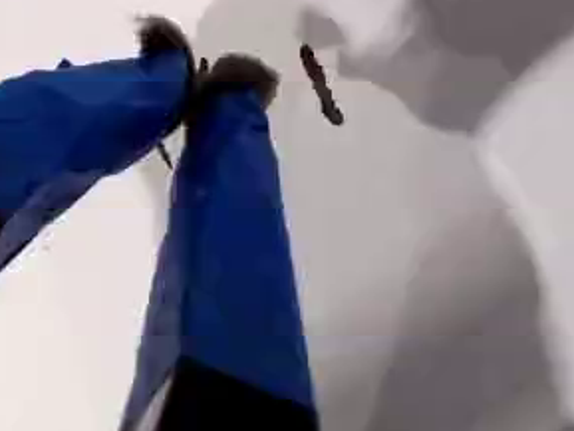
What's the camera depth reading for the point at (537, 342), in millimetres? Number only. Answer: 159
How far do you reckon the point at (290, 60) is from the point at (320, 205), in millimetres? Number only. Answer: 26
how far between the point at (380, 22) and the point at (426, 169)
(in millimetres) Number only. Answer: 25
Along the viewing direction, how far away is the point at (310, 171), in millimetres? Number only. Answer: 171
Is the point at (539, 80) at less than 200 mm from the camera? Answer yes or no. Answer: Yes
Between the point at (310, 171) and the point at (537, 342), how far is it, in millimetres? Number only. Answer: 46
How far off is the point at (290, 60) from whoever took this picture, in millimetres? Number only. Answer: 168
At what distance from the camera does the point at (320, 205) appear, in millimetres? Number only. Answer: 172
